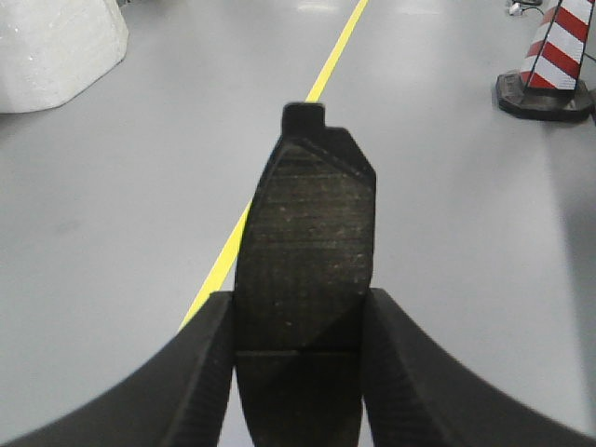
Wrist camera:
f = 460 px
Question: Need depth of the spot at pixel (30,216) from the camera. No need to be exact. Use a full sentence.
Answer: The z-distance from the camera to the spot at pixel (30,216) is 168 centimetres.

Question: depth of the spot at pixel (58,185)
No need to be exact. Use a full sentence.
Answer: The distance between the lens and the spot at pixel (58,185) is 181 centimetres.

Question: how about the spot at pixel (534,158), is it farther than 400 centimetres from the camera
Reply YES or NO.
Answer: NO

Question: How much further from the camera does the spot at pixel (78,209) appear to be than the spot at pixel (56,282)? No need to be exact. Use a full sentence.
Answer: The additional distance from the camera to the spot at pixel (78,209), beyond the spot at pixel (56,282), is 26 centimetres.

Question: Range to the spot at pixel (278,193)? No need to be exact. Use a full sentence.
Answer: The photo places the spot at pixel (278,193) at a depth of 12 centimetres.

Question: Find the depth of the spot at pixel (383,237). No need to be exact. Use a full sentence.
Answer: The estimated depth of the spot at pixel (383,237) from the camera is 152 centimetres.

